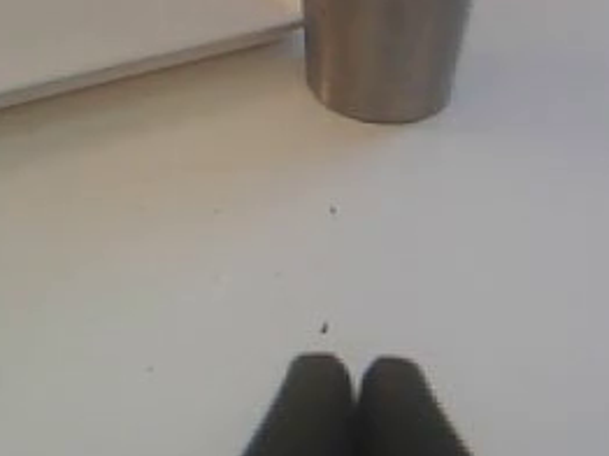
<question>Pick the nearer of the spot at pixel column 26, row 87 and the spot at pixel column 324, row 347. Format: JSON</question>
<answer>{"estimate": "spot at pixel column 324, row 347"}</answer>
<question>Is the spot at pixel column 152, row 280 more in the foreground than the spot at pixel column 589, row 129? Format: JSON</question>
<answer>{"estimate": true}</answer>
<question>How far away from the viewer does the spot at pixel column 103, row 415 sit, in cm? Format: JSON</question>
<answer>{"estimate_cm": 33.6}</answer>
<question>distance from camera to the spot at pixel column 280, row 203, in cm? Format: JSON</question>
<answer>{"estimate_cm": 41.3}</answer>
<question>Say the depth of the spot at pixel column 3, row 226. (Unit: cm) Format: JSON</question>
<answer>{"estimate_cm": 40.0}</answer>
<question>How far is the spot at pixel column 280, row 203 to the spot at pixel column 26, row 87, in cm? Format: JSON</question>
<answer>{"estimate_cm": 11.2}</answer>
